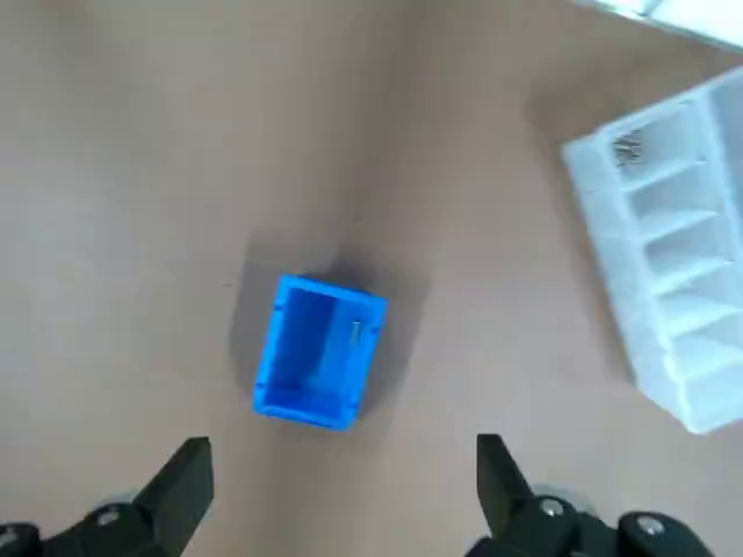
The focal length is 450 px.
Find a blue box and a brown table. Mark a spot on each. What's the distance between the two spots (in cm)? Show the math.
Blue box: pixel (317, 354), depth ≈ 55.3 cm
Brown table: pixel (139, 174), depth ≈ 51.3 cm
Offset in the image plane ≈ 29.2 cm
Depth offset = 55.3 - 51.3 = 4.0 cm
Total distance = √(offset in the image plane² + depth offset²) = √(29.2² + 4.0²) = 29.5 cm
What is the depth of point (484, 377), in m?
0.57
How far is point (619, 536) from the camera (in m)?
0.09
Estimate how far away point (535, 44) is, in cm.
51.1
